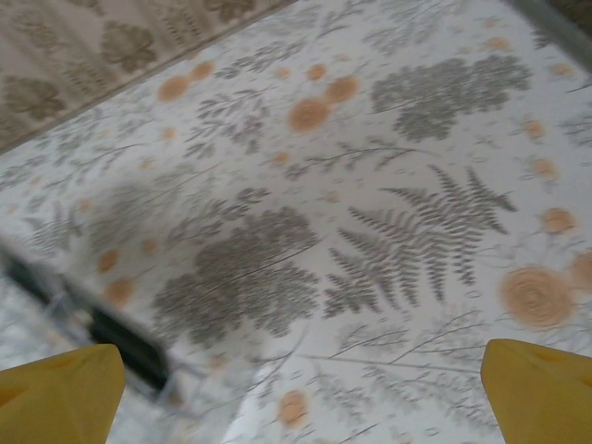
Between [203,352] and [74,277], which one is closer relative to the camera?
[203,352]

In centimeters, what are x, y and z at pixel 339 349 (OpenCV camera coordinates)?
(2.8, 8.8, 24.9)

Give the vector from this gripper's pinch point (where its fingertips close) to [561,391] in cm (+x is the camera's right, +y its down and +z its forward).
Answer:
(4.8, -0.3, -2.6)

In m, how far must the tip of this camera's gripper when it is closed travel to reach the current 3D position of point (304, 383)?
0.170

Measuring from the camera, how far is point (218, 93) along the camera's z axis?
0.393m

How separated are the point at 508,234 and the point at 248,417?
220 mm

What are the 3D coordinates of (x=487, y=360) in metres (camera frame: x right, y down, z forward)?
(0.049, 0.036, 0.092)

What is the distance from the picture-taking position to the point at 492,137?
28.3cm

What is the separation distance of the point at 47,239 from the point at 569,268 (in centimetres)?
46.1

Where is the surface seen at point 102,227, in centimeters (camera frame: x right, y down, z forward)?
(-19.7, 0.5, 36.0)

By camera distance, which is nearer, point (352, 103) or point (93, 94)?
point (352, 103)

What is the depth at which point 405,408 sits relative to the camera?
0.224m

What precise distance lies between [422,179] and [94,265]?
307 mm

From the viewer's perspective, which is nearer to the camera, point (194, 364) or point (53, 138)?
point (194, 364)

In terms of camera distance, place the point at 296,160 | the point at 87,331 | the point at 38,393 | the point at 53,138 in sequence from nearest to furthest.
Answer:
the point at 38,393 < the point at 87,331 < the point at 296,160 < the point at 53,138

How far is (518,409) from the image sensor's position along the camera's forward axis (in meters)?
0.080

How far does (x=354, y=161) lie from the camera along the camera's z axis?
1.015ft

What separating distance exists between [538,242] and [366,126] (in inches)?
6.40

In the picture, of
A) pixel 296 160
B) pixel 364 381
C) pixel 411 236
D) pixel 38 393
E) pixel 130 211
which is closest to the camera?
pixel 38 393

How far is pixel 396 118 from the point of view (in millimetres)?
316

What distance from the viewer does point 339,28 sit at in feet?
1.260

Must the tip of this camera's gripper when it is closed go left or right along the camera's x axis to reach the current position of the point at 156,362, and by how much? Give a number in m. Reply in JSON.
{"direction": "left", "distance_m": 0.069}

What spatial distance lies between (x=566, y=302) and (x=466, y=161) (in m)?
0.119

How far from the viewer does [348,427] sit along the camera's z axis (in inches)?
8.97

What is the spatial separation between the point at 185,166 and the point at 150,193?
0.044 metres

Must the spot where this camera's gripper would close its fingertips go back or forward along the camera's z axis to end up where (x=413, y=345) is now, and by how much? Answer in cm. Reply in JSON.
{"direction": "forward", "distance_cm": 14.4}

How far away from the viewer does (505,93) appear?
0.970ft
